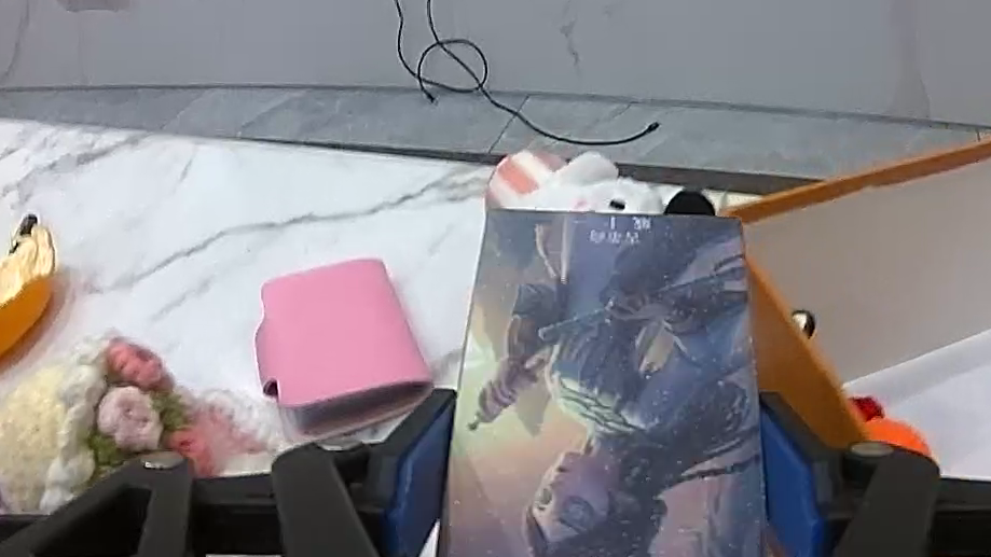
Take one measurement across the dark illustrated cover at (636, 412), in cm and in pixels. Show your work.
Actual size ~ 4.9 cm
Endpoints: (457, 410), (758, 414)
Size in pixels = sqrt((758 - 457)**2 + (414 - 410)**2) = 301 px
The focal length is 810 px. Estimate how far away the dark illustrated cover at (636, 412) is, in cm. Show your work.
Distance from the camera = focal length * actual size / size in pixels = 810 * 4.9 / 301 = 13.2 cm
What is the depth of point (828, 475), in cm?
10.0
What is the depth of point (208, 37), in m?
1.561
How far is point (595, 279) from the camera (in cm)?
14.8
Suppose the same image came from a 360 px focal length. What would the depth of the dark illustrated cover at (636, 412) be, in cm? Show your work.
Distance from the camera = focal length * actual size / size in pixels = 360 * 4.9 / 301 = 5.9 cm
